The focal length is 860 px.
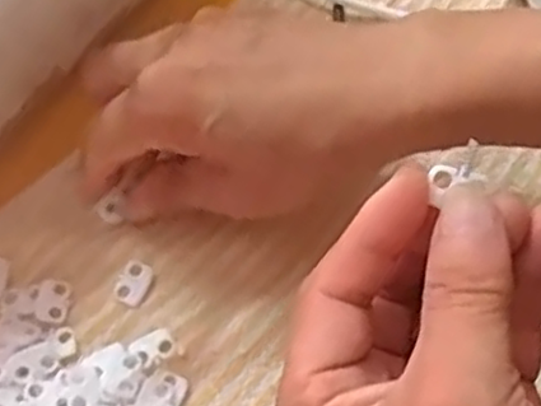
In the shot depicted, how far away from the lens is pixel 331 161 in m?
0.302

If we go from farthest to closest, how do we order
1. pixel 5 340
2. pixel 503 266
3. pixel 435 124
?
pixel 5 340
pixel 435 124
pixel 503 266

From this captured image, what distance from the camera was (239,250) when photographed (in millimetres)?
353

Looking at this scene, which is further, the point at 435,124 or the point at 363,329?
the point at 435,124

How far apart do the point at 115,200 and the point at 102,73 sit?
56 mm

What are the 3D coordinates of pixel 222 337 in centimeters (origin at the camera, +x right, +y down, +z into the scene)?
(-1.9, 5.4, 34.2)

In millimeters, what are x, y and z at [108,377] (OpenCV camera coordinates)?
(-62, 67, 328)

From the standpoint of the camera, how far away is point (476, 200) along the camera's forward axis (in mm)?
231

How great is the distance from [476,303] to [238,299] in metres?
0.151

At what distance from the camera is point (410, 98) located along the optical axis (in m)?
0.296

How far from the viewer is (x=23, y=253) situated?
357 mm

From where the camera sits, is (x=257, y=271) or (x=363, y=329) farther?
(x=257, y=271)

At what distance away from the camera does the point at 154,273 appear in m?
0.354

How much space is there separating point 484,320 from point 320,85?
4.86 inches

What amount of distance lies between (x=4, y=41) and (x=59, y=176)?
6.1 centimetres

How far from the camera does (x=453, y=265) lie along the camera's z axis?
0.725 ft

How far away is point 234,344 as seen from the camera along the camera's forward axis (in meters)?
0.341

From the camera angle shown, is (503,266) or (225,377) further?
(225,377)

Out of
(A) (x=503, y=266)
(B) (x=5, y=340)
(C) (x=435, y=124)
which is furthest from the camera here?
(B) (x=5, y=340)

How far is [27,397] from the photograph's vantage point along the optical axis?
0.323m

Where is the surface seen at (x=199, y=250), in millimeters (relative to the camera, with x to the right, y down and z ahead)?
(-30, 20, 356)

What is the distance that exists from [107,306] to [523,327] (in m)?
0.173

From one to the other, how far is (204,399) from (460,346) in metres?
0.150
